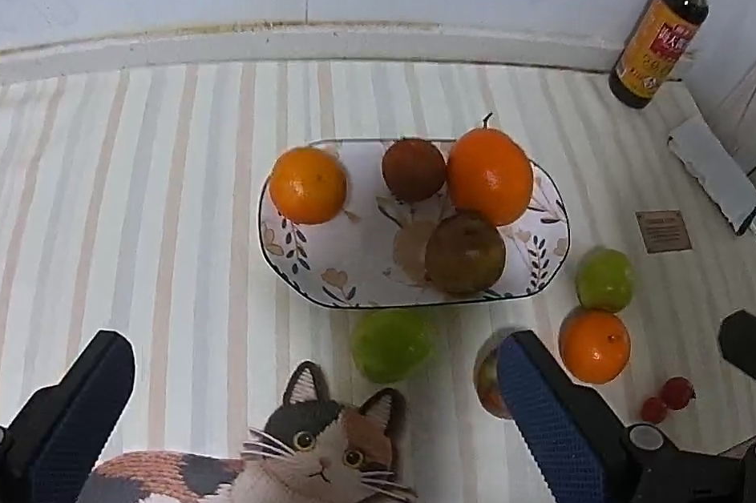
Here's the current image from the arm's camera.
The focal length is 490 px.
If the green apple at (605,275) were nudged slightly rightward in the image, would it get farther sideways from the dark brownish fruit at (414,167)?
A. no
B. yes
B
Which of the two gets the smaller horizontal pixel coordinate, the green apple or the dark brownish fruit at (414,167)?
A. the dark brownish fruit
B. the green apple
A
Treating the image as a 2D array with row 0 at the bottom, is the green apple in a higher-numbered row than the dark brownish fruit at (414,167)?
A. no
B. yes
A
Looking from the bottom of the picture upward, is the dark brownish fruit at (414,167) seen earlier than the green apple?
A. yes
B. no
B
